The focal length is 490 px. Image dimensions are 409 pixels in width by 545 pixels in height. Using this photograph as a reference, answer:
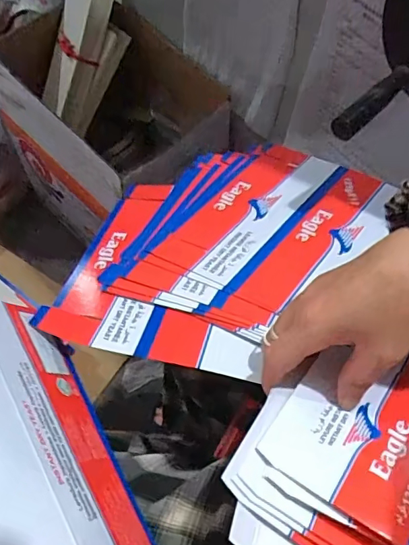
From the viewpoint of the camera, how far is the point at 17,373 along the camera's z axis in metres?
0.33

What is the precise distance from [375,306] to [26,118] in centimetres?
75.6

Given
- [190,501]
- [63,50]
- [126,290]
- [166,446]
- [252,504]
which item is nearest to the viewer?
[252,504]

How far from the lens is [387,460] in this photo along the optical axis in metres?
0.30

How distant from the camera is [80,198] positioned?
0.91 meters

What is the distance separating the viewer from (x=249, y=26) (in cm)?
70.8

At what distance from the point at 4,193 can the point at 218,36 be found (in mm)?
644

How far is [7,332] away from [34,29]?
0.73 m

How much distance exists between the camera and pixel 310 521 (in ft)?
0.94

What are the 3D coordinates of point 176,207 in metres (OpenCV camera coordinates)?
(-0.029, -0.067, 0.511)

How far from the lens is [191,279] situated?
420mm

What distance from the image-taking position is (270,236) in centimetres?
46.2

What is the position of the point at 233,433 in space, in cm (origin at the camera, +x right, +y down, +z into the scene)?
(3.2, 17.5, 52.3)

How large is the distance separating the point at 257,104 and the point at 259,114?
0.071ft

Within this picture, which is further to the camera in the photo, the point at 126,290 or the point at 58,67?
the point at 58,67

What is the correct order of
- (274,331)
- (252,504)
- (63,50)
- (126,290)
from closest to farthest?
(252,504), (274,331), (126,290), (63,50)

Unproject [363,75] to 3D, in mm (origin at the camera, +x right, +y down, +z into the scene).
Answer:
(200, -247, 639)

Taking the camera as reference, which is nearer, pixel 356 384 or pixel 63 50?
pixel 356 384

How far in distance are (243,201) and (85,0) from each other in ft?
1.95

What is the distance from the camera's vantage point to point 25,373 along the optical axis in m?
0.33

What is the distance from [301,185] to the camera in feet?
1.70

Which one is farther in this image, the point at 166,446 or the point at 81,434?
the point at 166,446

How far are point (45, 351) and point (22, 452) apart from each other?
0.343 ft
